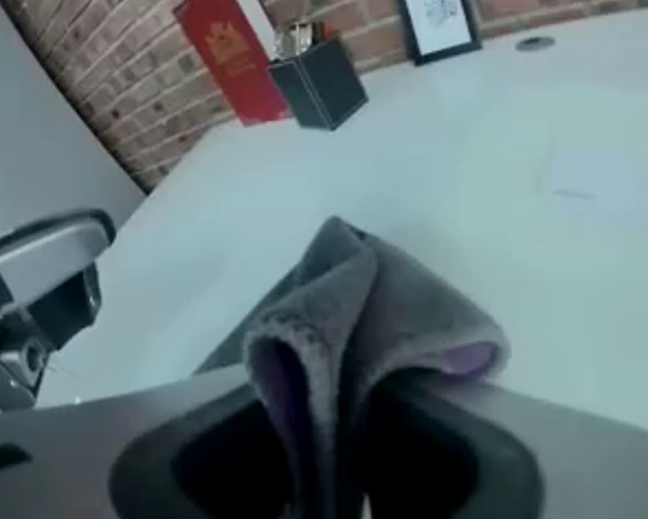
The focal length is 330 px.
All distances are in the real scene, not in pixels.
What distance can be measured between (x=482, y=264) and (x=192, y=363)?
0.850 ft

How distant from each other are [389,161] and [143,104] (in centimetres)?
78.2

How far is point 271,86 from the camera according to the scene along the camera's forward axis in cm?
52.1

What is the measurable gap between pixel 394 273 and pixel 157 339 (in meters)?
0.311

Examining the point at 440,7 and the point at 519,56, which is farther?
the point at 440,7

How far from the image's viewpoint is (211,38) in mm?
490

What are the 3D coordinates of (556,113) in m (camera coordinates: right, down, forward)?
(0.236, -0.139, 0.266)

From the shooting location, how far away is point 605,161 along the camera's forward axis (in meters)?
0.210

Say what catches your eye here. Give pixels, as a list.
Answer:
- dark grey cloth (348, 291)

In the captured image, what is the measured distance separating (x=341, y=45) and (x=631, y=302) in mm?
436

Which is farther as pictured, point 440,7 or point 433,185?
point 440,7

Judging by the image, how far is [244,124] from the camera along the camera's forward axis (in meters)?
0.645

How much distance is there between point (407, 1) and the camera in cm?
41.0

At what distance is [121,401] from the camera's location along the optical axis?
77 millimetres

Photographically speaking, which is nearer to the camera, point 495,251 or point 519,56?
point 495,251

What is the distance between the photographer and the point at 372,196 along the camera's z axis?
0.322 m

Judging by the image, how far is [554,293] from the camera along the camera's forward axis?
0.184 meters

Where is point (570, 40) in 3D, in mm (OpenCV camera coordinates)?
(345, -291, 326)
